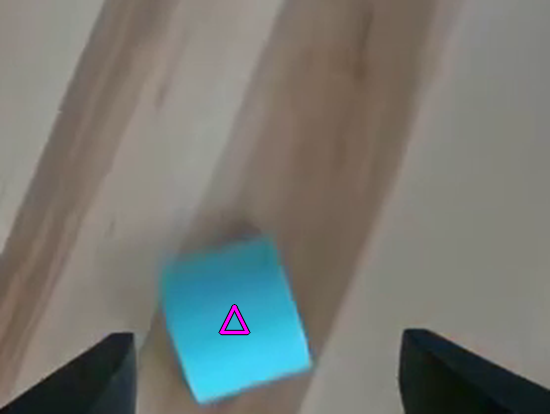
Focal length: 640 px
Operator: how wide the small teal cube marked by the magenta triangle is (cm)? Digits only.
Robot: 3.1
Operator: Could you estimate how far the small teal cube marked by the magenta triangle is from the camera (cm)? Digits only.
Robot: 15.3
